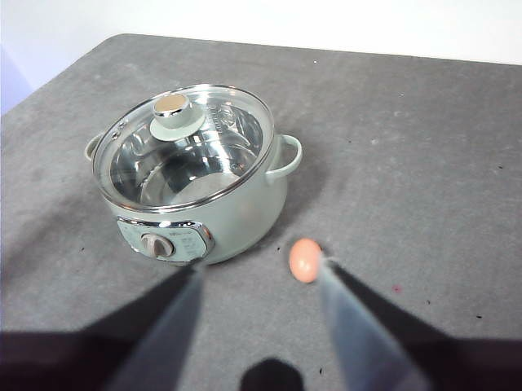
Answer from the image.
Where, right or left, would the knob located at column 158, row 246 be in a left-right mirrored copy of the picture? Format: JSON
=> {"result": "right"}
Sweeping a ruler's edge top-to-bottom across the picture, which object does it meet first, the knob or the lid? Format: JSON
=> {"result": "the lid"}
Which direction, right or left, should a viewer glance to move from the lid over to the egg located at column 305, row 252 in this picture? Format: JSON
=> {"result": "right"}
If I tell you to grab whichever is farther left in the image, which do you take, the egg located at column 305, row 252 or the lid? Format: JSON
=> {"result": "the lid"}
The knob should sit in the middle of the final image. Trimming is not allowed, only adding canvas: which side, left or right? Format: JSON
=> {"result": "left"}
